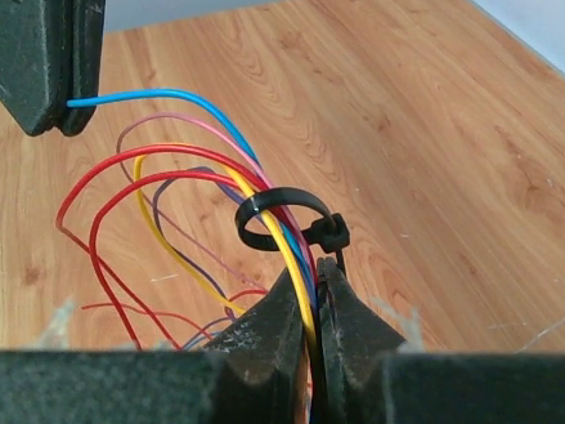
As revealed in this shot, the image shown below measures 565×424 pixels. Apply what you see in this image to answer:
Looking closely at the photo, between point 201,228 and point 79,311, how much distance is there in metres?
0.11

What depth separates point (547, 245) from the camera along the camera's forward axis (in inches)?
16.23

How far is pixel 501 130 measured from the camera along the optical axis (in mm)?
508

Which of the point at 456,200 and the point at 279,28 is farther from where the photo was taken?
the point at 279,28

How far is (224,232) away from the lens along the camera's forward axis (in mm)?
432

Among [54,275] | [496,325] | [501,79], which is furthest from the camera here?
[501,79]

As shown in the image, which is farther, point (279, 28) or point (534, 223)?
point (279, 28)

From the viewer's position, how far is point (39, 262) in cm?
41.7

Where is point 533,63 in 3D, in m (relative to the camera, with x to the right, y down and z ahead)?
(0.307, -0.181, 0.586)

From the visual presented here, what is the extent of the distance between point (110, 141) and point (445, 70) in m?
0.38

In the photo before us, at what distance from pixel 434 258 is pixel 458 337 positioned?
7.1 centimetres

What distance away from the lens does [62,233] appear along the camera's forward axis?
431mm

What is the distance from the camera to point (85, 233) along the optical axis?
0.43 meters

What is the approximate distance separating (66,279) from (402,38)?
478 mm

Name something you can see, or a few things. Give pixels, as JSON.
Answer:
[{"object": "black zip tie", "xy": [279, 209]}]

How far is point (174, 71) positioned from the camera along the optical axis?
1.917ft

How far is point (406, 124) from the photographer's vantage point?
0.52 m

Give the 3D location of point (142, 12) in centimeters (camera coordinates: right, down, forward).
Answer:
(-18.6, -26.6, 67.3)
